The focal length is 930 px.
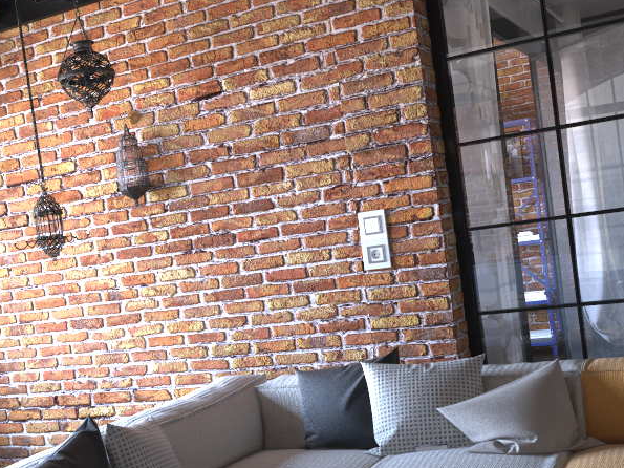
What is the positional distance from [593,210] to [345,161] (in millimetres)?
1059

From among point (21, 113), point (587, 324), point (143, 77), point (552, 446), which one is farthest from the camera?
point (21, 113)

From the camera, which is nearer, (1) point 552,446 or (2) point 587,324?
(1) point 552,446

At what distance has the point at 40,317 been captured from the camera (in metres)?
4.96

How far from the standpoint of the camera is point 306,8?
4238 mm

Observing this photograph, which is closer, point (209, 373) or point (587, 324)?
point (587, 324)

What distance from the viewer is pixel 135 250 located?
468cm

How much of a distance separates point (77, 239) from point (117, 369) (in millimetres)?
719

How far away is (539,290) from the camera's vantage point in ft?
13.4

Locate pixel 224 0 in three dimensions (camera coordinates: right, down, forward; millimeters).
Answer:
(-410, -1087, 4400)

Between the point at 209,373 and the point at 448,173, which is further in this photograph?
the point at 209,373

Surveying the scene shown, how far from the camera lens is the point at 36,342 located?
16.3 feet

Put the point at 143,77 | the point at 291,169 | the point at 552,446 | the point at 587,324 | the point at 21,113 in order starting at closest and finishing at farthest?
the point at 552,446
the point at 587,324
the point at 291,169
the point at 143,77
the point at 21,113

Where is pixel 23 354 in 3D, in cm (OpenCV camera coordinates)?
(-160, 66, 502)

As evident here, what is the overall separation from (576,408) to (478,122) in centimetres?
134

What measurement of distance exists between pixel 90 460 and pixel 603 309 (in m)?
2.28

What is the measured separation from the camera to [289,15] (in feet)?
14.0

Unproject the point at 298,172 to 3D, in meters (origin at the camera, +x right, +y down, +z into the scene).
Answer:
(-0.07, -0.28, 4.29)

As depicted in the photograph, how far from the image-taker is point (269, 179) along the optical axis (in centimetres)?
436

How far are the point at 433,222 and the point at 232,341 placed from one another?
115 cm

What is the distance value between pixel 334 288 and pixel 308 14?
123cm

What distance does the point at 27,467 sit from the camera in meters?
2.86

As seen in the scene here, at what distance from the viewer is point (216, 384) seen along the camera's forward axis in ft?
13.4
